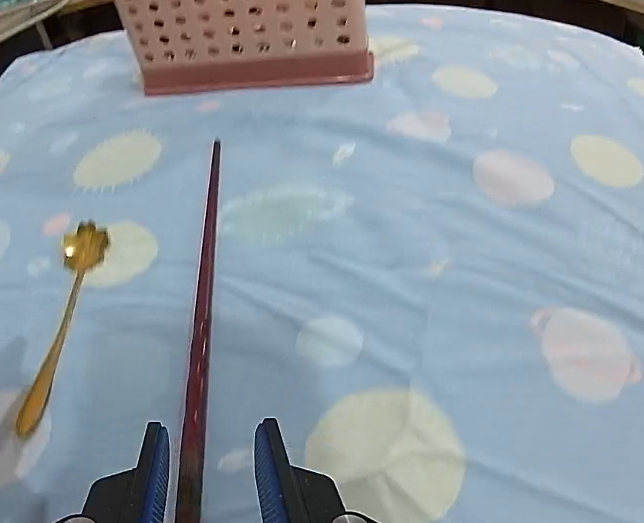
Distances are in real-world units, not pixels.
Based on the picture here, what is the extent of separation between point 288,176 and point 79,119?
0.697ft

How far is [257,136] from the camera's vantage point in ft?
0.955

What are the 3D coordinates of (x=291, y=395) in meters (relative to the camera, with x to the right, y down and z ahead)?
(-0.010, 0.048, 0.168)

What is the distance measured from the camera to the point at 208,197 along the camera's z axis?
0.251 m

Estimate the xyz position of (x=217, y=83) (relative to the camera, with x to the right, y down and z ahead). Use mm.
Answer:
(-74, -139, 348)

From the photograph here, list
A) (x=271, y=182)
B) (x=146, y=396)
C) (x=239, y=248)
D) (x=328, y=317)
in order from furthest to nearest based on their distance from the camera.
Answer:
1. (x=271, y=182)
2. (x=239, y=248)
3. (x=328, y=317)
4. (x=146, y=396)

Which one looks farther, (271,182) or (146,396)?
(271,182)

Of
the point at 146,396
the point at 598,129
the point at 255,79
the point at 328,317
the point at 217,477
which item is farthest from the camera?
the point at 255,79

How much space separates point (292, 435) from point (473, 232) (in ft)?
0.420

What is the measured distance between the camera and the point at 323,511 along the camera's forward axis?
83mm

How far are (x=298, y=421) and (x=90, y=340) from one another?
0.100 metres

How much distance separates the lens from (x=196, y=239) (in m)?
0.229

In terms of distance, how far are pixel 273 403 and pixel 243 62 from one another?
264 millimetres

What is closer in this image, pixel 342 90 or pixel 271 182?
pixel 271 182

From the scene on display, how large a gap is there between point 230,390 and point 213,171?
143 mm

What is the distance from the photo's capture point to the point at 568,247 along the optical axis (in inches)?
8.34

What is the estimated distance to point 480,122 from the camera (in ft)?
0.955

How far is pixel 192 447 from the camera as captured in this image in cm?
15.1

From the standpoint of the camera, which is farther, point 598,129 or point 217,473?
point 598,129

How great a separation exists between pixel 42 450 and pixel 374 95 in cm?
29.2

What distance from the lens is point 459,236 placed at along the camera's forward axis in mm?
220

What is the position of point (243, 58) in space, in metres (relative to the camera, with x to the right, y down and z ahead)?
(-0.051, -0.152, 0.331)

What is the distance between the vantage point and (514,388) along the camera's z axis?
0.164m
